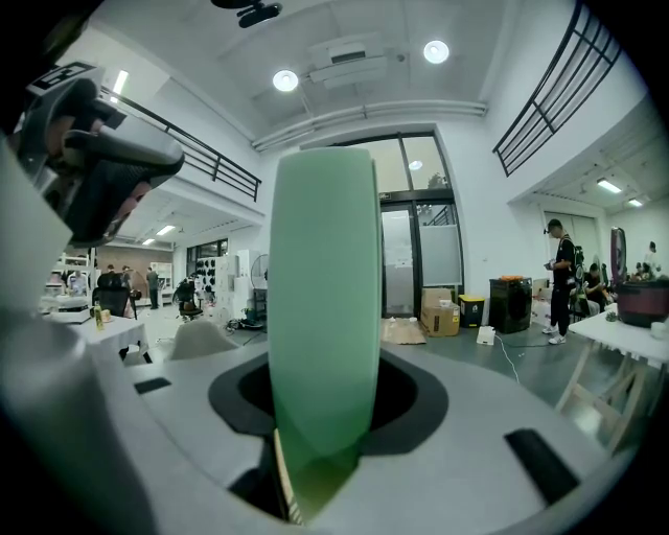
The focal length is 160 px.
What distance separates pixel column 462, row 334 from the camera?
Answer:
1.82 m
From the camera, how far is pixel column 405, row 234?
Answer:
2.87 m
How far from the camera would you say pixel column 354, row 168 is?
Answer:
0.10 m
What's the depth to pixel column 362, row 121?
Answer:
2.89 m
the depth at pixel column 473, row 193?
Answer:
2.24 m
